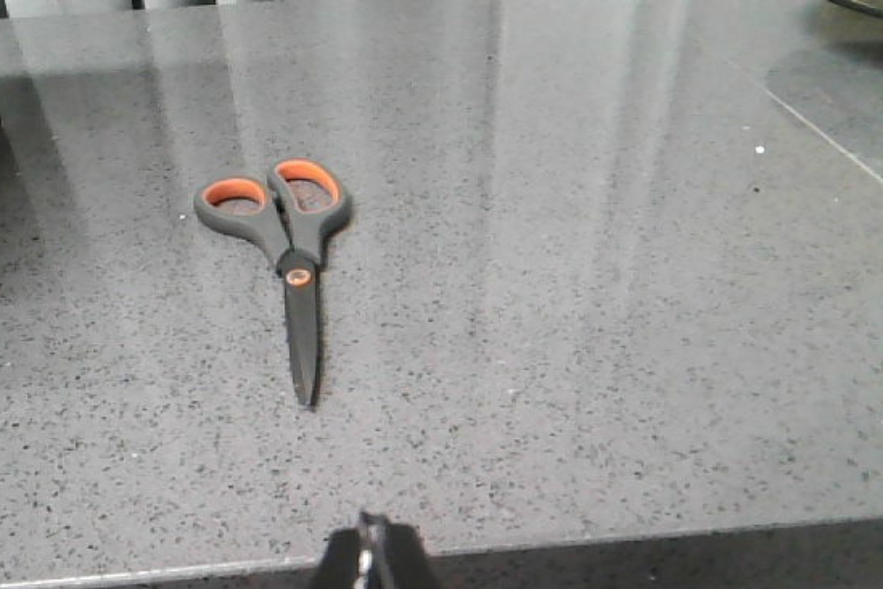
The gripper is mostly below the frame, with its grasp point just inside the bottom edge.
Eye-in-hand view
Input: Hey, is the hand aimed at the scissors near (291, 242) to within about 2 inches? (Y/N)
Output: Y
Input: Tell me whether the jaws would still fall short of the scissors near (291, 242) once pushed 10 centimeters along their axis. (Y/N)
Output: Y
